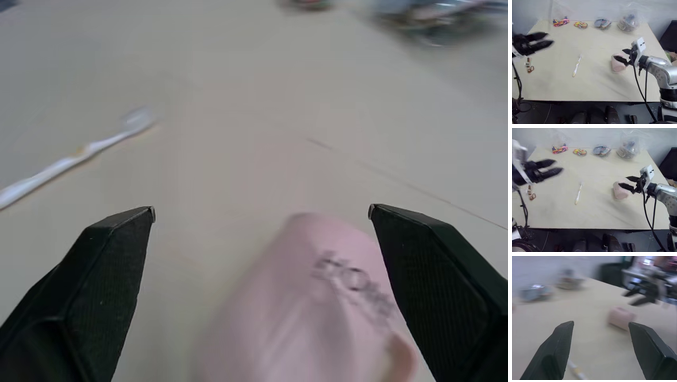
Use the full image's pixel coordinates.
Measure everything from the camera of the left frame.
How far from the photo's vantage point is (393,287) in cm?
8.7

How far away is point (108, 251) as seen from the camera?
70 mm

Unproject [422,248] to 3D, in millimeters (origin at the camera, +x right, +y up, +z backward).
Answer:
(41, -14, -74)

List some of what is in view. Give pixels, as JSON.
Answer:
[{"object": "mug", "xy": [317, 319]}]

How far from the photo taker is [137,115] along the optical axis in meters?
0.384

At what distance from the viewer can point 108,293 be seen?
2.71 inches

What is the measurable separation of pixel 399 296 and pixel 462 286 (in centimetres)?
2.4

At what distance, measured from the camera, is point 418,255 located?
0.248ft

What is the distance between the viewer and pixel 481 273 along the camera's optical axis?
61 mm

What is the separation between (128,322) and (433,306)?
73 millimetres

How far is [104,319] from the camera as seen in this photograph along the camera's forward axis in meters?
0.066

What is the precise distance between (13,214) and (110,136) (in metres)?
0.124

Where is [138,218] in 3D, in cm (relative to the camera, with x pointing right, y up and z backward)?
(-3.2, -0.9, -9.1)

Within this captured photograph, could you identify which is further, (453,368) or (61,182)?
(61,182)

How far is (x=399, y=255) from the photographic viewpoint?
8.5 centimetres

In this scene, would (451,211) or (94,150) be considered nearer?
(451,211)

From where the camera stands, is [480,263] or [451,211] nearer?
[480,263]

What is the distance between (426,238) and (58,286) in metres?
0.079
